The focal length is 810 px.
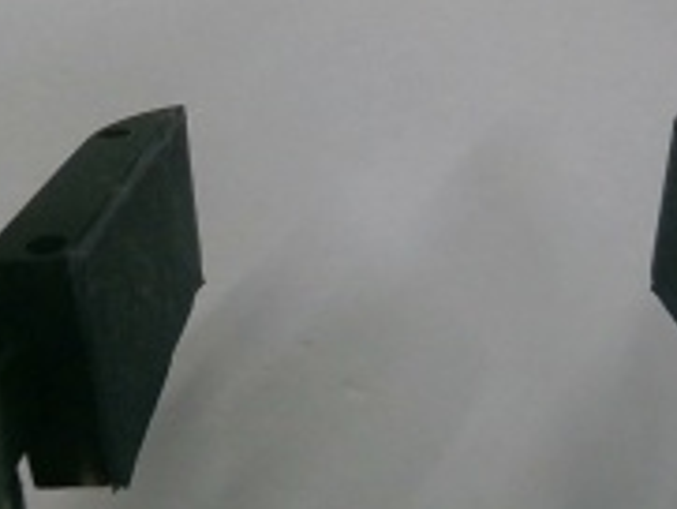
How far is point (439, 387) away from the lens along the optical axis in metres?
0.125

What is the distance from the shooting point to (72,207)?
0.082m

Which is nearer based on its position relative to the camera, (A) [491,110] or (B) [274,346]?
(B) [274,346]

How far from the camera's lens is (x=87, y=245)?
0.076 m

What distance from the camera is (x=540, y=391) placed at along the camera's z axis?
12.5 centimetres

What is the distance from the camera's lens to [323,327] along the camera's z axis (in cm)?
12.8

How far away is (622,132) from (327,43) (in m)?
0.058

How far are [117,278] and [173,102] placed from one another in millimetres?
69

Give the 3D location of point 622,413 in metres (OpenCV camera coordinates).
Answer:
(0.044, 0.024, 0.125)

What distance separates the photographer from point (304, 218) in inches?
5.34

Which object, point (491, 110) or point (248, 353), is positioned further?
point (491, 110)

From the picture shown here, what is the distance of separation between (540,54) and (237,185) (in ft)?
0.213

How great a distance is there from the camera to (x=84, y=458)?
8.1 centimetres

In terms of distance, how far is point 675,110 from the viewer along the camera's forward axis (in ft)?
0.495

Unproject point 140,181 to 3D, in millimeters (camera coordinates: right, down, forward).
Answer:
(-21, -8, 89)

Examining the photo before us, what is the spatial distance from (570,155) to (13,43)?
0.338 feet

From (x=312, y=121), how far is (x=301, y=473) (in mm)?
61

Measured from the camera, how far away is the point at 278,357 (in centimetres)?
12.5

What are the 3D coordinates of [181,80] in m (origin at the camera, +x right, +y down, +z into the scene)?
(-0.028, -0.032, 0.146)

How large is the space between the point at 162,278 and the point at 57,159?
5.4 cm

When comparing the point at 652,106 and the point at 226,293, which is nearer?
the point at 226,293
